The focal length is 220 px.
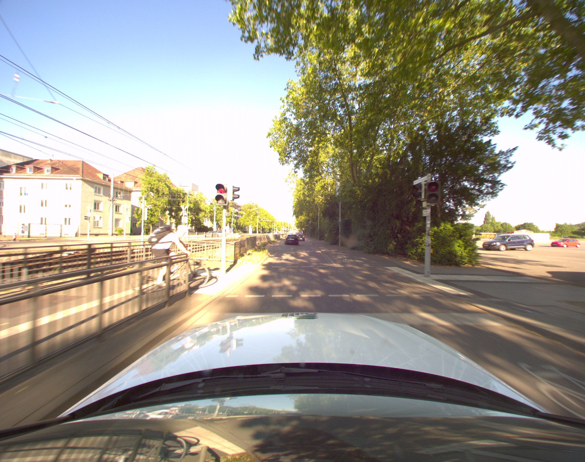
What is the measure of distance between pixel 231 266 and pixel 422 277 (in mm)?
7510

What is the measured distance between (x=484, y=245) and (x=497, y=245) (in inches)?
40.2

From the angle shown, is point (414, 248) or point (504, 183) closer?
point (504, 183)

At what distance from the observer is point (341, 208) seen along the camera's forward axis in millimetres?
31848

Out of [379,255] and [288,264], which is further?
[379,255]

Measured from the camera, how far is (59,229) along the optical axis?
37.3 meters

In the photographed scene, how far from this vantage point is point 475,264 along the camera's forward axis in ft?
33.4

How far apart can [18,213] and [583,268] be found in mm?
66765

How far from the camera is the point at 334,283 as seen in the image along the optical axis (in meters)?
6.59

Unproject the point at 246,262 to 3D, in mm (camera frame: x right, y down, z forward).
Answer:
(-2445, 1607, 10728)

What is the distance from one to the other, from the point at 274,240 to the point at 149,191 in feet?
107

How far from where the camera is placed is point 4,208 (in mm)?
37474

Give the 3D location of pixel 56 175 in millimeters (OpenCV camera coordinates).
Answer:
(-41965, -9326, 38349)

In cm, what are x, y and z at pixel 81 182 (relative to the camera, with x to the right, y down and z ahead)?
(-3692, -804, 3761)

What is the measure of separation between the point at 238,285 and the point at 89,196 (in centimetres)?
4846

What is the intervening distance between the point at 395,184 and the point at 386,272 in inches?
235

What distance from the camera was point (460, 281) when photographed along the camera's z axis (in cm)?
679

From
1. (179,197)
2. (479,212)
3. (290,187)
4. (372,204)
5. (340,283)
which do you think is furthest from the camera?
(179,197)

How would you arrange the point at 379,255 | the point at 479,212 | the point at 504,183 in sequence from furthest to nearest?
1. the point at 379,255
2. the point at 479,212
3. the point at 504,183

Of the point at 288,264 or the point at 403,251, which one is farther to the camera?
the point at 403,251

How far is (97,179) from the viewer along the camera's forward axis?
137ft

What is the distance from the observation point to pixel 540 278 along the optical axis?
7543mm

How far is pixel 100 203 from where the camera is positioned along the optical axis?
41.3m
